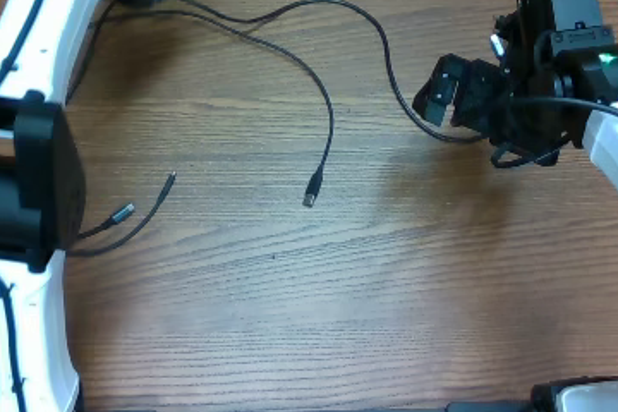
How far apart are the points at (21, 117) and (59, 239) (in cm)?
9.4
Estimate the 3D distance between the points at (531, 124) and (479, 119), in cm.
5.9
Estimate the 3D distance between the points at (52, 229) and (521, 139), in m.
0.44
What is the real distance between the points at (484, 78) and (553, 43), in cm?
11.7
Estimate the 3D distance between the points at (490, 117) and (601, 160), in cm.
17.7
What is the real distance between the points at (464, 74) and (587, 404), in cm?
29.9
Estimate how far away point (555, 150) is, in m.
0.77
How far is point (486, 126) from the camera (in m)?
0.72
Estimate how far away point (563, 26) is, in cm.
61.9
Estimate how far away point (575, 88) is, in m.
0.56
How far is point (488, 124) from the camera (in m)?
0.73
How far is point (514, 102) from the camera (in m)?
0.68
